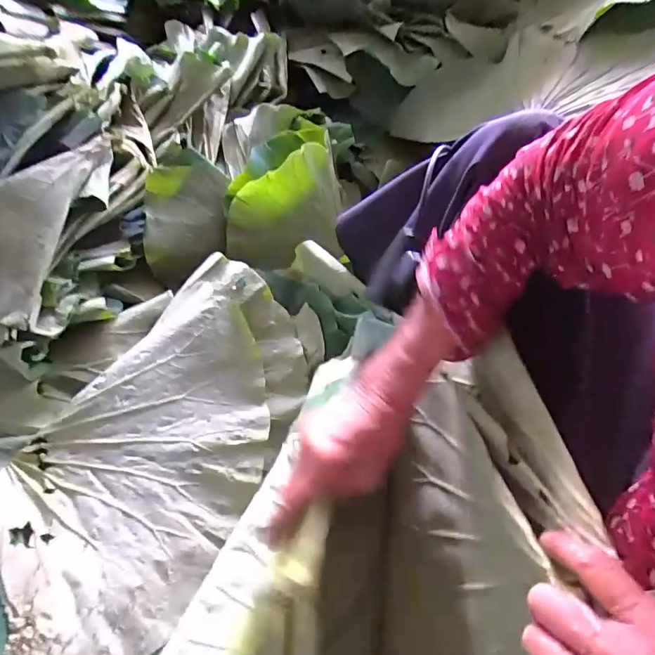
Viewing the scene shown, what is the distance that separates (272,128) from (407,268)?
53.5cm

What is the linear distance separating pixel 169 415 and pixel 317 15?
0.942m

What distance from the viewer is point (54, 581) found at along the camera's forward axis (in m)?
0.435

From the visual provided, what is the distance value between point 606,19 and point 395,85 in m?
0.361

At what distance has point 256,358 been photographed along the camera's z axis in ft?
1.971

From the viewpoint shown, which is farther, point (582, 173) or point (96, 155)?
point (96, 155)

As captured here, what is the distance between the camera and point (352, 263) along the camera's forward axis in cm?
66.0

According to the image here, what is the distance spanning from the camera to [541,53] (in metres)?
0.816

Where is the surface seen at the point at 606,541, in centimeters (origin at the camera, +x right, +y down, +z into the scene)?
(16.1, 12.4, 26.1)

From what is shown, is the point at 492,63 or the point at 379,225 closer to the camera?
the point at 379,225

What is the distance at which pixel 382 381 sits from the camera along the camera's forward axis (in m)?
0.360

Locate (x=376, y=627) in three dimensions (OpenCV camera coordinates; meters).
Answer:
(0.052, 0.318, 0.477)

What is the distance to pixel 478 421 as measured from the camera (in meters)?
0.366

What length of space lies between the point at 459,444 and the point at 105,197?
53.3 cm

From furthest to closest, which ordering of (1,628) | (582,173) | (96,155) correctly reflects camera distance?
(96,155), (1,628), (582,173)

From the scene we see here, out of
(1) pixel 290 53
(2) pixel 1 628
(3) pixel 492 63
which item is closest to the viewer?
(2) pixel 1 628

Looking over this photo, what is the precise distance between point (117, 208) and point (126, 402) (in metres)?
0.286

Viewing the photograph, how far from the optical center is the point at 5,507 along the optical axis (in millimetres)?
463

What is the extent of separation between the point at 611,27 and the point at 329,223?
0.529 meters

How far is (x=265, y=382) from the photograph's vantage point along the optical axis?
1.955 ft

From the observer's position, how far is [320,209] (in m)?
0.742

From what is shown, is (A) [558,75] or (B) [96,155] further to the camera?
(A) [558,75]

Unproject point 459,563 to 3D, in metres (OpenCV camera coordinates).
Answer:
(0.115, 0.206, 0.394)
